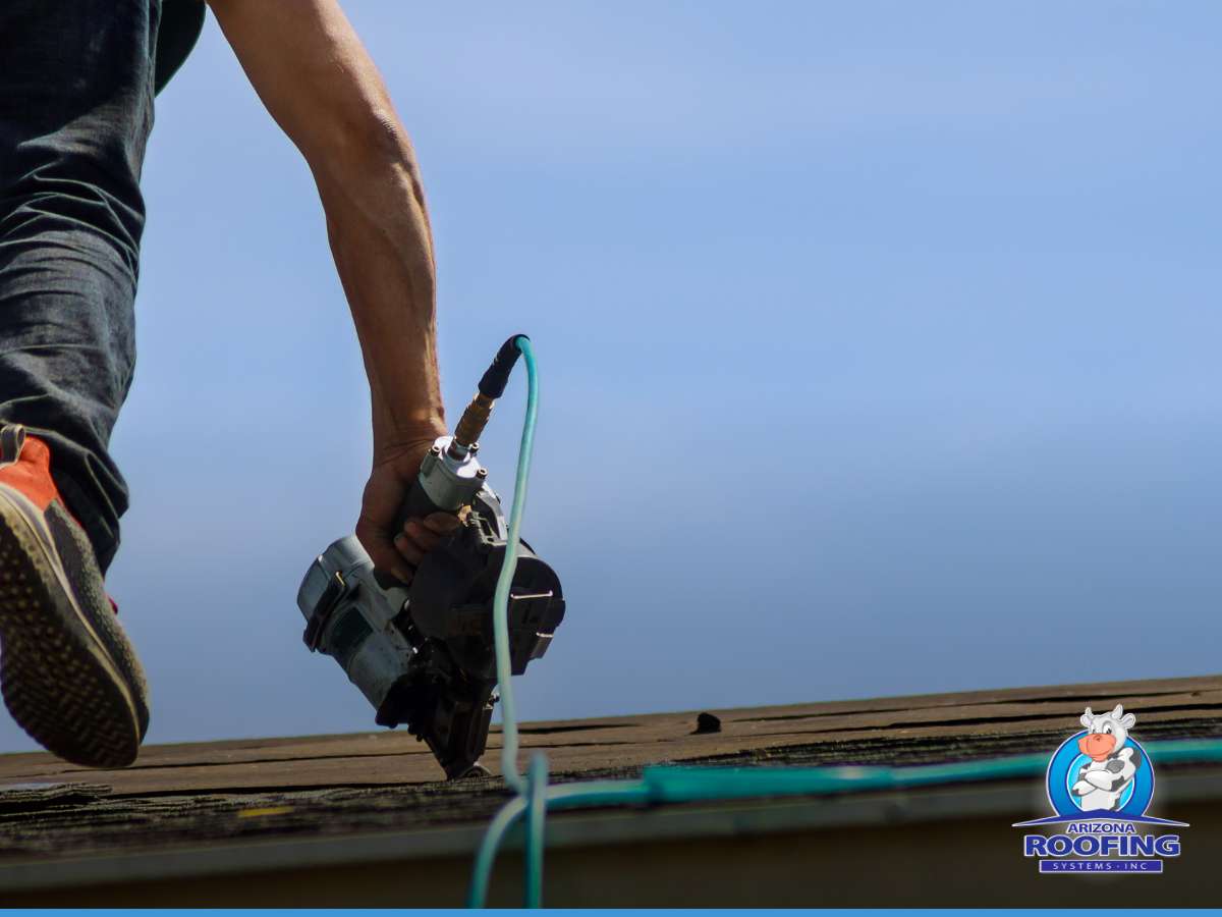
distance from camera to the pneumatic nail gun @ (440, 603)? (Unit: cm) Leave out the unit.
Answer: 191.9
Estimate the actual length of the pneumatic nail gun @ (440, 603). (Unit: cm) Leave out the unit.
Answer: 38.6
